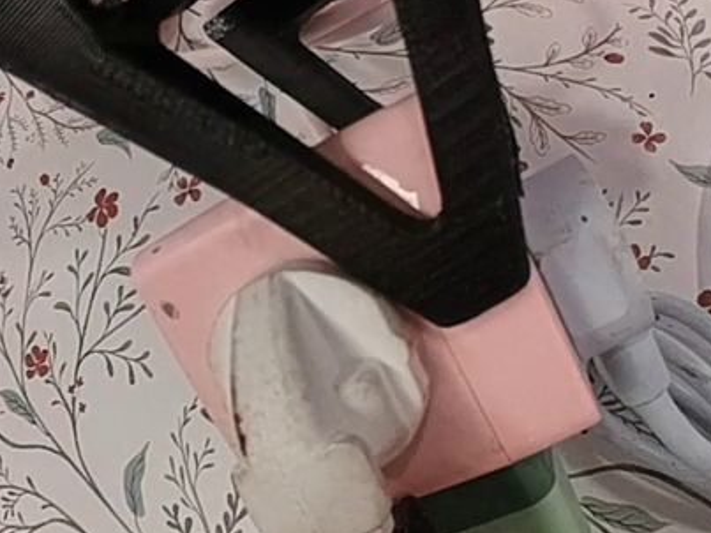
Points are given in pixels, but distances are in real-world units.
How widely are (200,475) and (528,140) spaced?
0.562 ft

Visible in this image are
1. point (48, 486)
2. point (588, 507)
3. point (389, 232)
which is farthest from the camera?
point (48, 486)

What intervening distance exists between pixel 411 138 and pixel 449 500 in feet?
0.210

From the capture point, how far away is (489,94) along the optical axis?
2.66 inches

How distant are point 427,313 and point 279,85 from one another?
85 millimetres

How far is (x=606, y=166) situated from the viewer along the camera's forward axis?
0.665 feet

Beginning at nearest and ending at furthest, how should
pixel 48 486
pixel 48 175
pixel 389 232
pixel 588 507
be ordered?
pixel 389 232
pixel 588 507
pixel 48 486
pixel 48 175

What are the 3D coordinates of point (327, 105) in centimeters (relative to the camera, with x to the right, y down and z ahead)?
(-0.7, -3.9, 14.3)

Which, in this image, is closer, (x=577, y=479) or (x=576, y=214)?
(x=576, y=214)

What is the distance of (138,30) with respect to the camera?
7.0 centimetres

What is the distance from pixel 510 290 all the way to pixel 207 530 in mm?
164

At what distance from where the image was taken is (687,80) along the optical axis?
20.4 centimetres

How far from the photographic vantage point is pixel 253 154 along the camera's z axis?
0.074 meters

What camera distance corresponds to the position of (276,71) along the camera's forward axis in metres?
0.141

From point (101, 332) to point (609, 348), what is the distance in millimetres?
205

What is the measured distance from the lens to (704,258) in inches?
7.14

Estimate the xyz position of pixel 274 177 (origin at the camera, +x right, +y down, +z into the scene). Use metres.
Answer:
(-0.010, -0.011, 0.075)

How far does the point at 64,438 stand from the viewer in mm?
224

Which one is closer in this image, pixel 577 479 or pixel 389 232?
pixel 389 232

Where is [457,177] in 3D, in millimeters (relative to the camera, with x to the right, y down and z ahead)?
(13, -11, 73)

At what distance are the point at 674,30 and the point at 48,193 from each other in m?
0.301

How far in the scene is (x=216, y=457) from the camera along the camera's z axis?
205mm

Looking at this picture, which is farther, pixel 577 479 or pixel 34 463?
pixel 34 463
